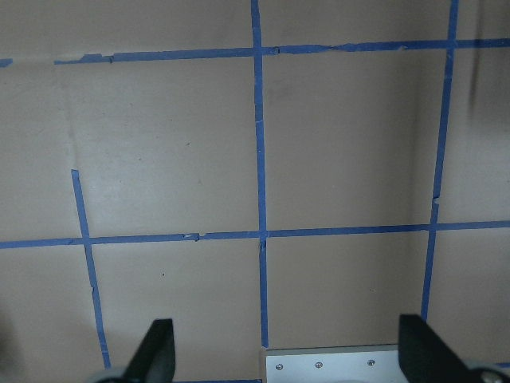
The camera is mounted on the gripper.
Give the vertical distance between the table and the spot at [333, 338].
It's 0.0 cm up.
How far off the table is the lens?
It's 48.0 cm up.
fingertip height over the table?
The tips are 34.2 cm up.
